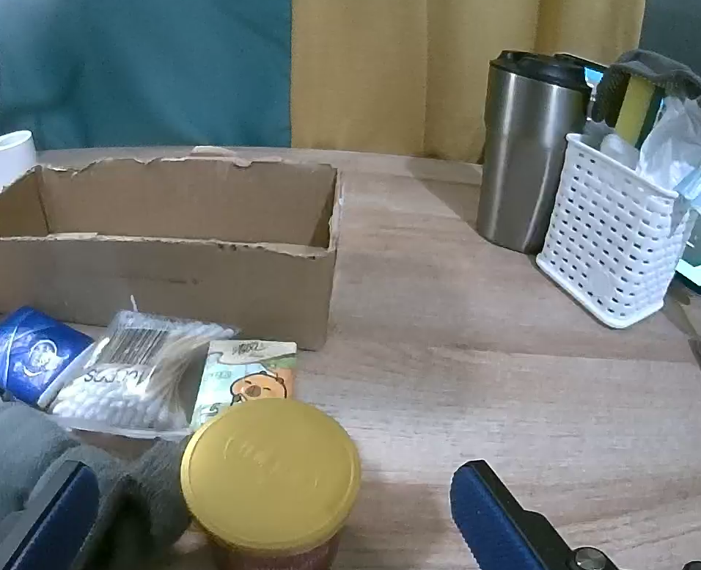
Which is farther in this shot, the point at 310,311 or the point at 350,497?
the point at 310,311

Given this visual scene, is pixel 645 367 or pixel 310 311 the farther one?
pixel 645 367

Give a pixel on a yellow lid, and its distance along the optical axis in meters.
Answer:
(273, 477), 0.127 meters

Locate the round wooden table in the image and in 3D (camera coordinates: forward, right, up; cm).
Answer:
[463, 383], at (24.8, 6.5, -5.4)

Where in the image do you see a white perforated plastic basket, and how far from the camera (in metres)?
(611,242), 0.284 metres

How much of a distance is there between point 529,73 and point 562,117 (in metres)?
0.04

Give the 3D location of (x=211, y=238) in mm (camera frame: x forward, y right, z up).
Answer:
(337, -106, 38)

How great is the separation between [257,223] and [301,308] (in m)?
0.12

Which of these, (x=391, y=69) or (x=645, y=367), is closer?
(x=645, y=367)

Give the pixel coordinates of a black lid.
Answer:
(542, 70)

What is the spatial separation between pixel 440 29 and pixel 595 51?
197 millimetres

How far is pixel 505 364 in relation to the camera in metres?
0.26

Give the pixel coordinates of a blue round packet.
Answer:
(30, 351)

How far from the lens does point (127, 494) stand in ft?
0.46

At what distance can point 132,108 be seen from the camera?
496 millimetres

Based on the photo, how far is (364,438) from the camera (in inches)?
8.31

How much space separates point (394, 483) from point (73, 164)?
1.716 feet

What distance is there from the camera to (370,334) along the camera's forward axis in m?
0.27

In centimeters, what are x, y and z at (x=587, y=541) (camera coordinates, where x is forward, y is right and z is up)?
(17.0, 12.0, -11.6)

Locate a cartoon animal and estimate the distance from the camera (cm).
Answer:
(246,383), 20.1 cm

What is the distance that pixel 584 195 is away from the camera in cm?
29.7

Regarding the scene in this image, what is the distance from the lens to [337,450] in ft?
0.45

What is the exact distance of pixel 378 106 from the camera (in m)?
0.51
